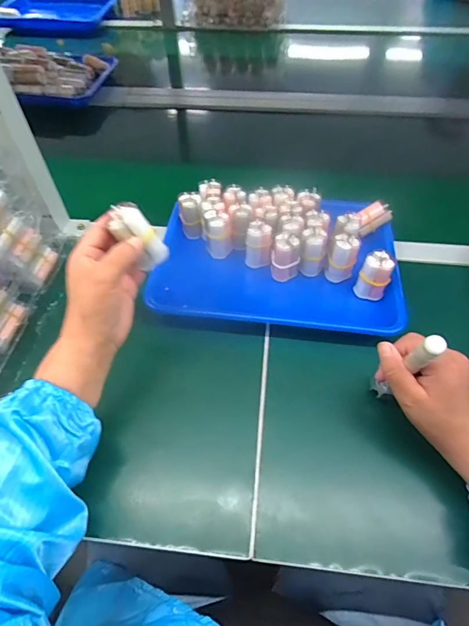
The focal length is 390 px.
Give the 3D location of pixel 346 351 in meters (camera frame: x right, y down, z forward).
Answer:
(0.136, 0.046, 0.476)

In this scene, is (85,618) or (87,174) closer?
(85,618)

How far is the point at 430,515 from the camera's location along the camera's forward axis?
412 millimetres

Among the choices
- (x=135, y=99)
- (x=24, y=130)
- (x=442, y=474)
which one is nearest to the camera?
(x=442, y=474)

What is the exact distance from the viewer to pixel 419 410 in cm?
36.1

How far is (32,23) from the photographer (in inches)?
47.95

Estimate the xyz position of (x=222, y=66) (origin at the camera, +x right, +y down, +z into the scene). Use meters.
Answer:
(-0.039, -0.816, 1.301)

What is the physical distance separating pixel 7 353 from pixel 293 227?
396 mm

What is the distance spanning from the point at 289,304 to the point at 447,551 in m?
0.34

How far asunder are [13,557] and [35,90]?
91.2 cm

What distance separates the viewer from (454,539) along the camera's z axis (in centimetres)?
39.0

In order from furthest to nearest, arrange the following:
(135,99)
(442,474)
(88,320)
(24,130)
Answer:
(135,99)
(24,130)
(442,474)
(88,320)

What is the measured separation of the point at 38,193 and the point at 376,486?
584 millimetres

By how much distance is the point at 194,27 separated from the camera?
120.1cm

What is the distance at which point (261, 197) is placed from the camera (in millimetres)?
574

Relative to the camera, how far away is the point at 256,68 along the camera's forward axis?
1303 millimetres

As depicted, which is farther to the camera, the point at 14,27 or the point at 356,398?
the point at 14,27

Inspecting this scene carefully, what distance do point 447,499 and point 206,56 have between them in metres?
1.37

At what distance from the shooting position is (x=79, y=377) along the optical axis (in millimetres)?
371

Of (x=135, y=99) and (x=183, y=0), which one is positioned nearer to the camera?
(x=135, y=99)

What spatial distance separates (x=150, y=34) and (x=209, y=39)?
0.23 metres

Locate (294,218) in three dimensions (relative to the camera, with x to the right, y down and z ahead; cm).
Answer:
(8.3, -13.0, 54.0)

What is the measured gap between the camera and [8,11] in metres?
1.19
